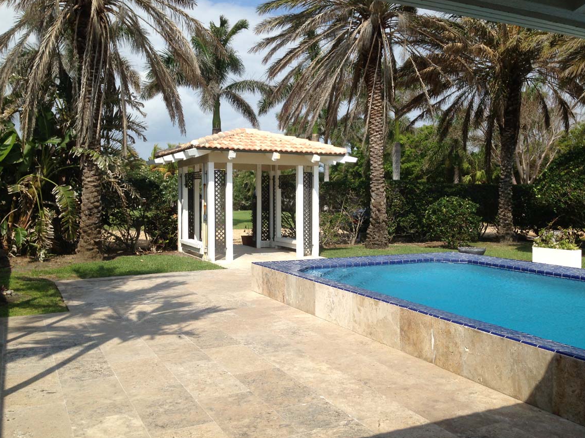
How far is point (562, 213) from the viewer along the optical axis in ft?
57.0

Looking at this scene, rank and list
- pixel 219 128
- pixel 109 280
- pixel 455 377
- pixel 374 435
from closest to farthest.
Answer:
pixel 374 435, pixel 455 377, pixel 109 280, pixel 219 128

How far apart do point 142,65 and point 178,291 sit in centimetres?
831

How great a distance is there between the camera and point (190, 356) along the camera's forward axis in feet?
20.6

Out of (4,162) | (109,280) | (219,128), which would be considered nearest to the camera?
(109,280)

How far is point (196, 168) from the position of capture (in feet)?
54.4

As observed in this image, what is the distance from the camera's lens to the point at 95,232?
14.9m

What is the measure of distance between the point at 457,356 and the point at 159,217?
44.0 ft

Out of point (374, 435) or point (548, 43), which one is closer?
point (374, 435)

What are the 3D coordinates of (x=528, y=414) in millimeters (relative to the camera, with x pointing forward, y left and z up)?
(4579, -2025, -1683)

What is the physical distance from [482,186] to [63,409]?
2043 cm

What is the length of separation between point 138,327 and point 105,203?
31.4ft

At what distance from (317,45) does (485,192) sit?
368 inches

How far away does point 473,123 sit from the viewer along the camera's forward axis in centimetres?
2192

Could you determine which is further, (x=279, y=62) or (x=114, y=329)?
(x=279, y=62)

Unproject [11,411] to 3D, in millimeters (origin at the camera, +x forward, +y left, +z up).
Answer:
(4619, 2439, -1672)

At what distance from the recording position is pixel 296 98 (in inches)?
685

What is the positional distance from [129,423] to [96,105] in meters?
12.1

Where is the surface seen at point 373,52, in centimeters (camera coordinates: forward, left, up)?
(1710, -262, 535)

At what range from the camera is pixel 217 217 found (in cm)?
1503

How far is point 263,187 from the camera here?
18120mm

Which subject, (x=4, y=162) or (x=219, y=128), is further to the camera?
(x=219, y=128)

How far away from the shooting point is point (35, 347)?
21.7 ft
